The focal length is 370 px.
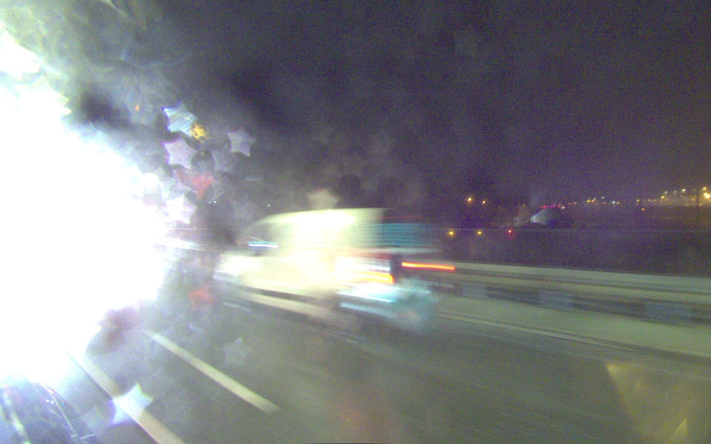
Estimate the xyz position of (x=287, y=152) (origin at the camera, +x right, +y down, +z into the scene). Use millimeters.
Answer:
(-13300, -14024, 78191)

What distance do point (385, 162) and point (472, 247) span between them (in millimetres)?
1684

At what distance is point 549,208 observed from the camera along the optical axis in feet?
207

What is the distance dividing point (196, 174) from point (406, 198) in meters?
63.8

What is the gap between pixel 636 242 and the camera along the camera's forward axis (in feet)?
23.3

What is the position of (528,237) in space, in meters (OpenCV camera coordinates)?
(4.08, 0.37, 8.44)

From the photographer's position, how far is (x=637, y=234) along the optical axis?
283 inches

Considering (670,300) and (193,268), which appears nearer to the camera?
(670,300)

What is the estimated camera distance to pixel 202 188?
60752 mm

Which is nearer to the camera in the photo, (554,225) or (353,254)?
(353,254)

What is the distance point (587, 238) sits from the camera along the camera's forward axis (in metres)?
7.66

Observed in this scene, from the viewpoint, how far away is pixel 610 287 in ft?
16.3

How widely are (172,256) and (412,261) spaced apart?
56.5 feet

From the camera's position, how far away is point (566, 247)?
26.2 feet

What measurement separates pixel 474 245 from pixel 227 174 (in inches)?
2806

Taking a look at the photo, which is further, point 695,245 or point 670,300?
point 695,245

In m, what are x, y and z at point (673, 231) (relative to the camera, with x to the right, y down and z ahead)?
(5.99, 0.20, 6.84)

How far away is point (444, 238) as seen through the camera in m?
4.39

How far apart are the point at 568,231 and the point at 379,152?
5.64 m

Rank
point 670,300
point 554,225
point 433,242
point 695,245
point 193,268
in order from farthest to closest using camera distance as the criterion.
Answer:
point 193,268 > point 554,225 > point 695,245 > point 670,300 > point 433,242

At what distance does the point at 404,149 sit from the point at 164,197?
61084 mm

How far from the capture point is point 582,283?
5.15m

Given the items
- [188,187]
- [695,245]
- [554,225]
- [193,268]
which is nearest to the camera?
[695,245]
